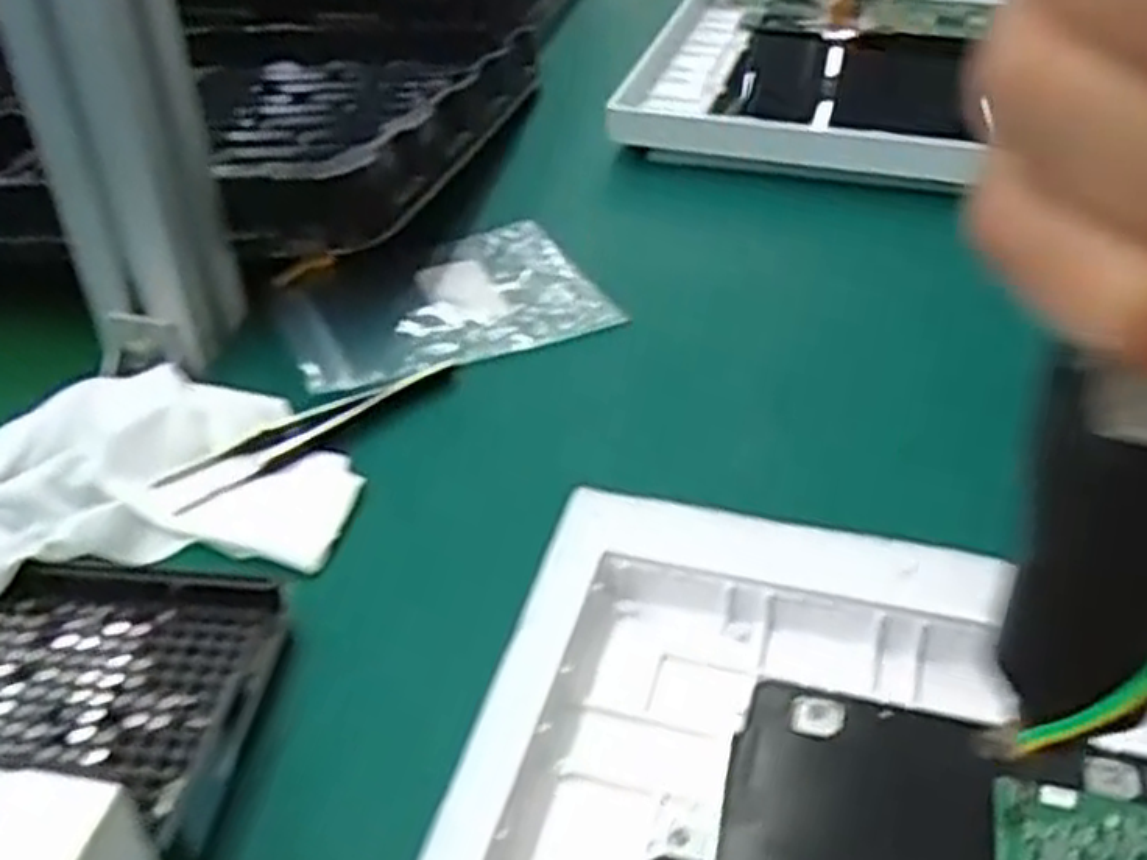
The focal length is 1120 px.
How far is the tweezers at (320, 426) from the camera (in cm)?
39.8
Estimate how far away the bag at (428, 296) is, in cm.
46.7
